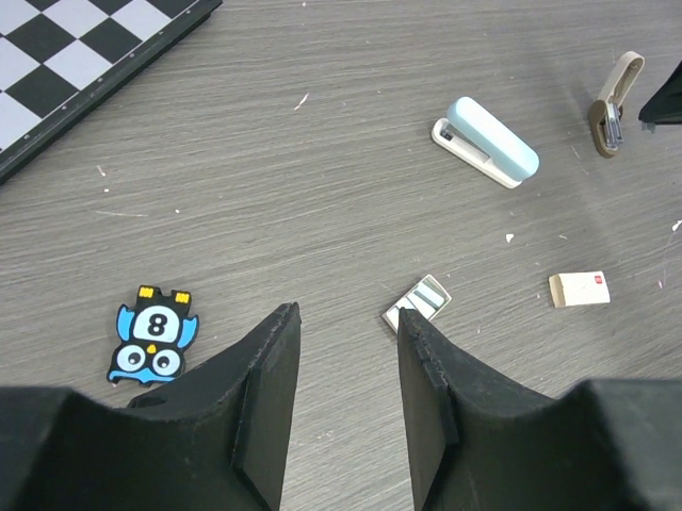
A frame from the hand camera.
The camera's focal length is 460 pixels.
the surface at <228, 152> vs the surface at <305, 429> closest ... The surface at <305, 429>.
the surface at <665, 322> vs the surface at <315, 350> closest ... The surface at <315, 350>.
the surface at <338, 56> distance to camera ... 469 mm.
